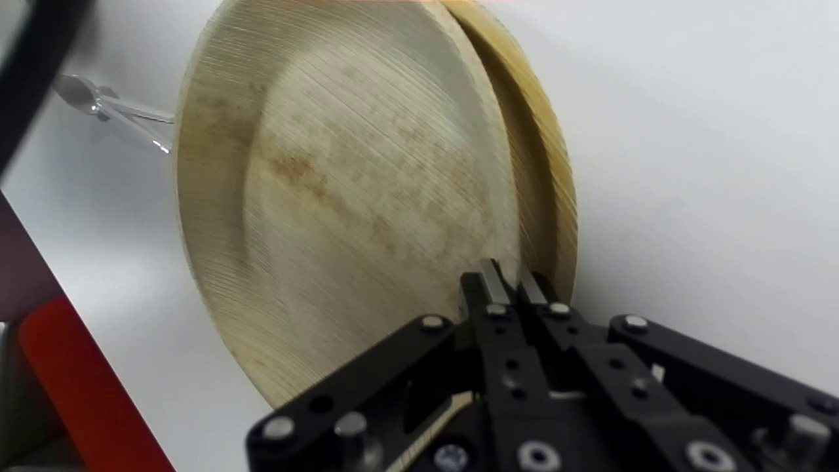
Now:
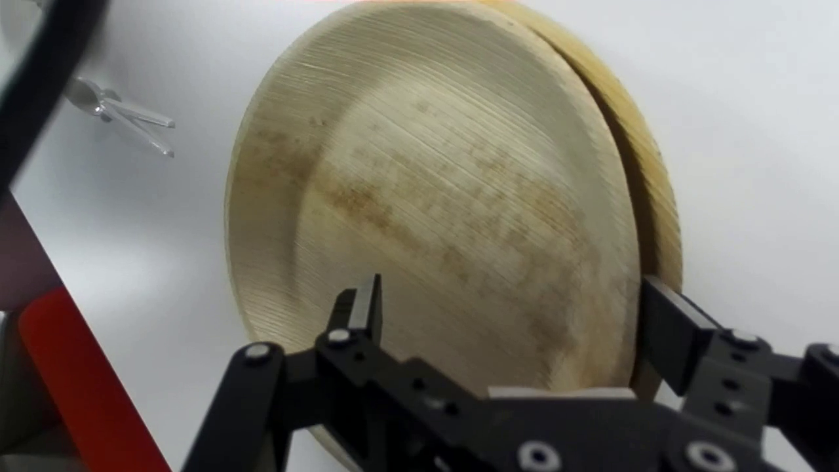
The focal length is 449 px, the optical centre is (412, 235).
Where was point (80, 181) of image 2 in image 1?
[78, 184]
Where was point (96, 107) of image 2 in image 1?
[91, 106]
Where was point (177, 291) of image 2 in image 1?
[182, 296]
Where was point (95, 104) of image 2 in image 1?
[91, 102]
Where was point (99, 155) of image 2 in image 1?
[96, 155]
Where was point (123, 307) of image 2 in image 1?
[126, 314]
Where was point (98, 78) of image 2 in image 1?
[93, 75]
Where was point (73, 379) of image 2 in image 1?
[75, 390]
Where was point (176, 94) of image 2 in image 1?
[176, 87]
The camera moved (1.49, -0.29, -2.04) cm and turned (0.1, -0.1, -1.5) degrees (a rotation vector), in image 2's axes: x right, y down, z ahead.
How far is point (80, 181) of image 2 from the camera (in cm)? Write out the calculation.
Match in image 1: (78, 184)
Lens distortion: small
With the camera's turn undone = (78, 184) rotated by (-0.1, 0.1, 1.5) degrees = (81, 176)
Parallax in y = 176 − 181 = -5 px, too small to triangulate
Depth by eye ≈ 51.5 cm
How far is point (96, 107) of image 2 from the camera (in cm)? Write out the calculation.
Match in image 1: (91, 106)
Lens distortion: small
With the camera's turn undone = (91, 106) rotated by (-0.1, 0.1, 1.5) degrees = (96, 99)
Parallax in y = 99 − 107 = -8 px, too small to triangulate
Depth by eye ≈ 45.1 cm
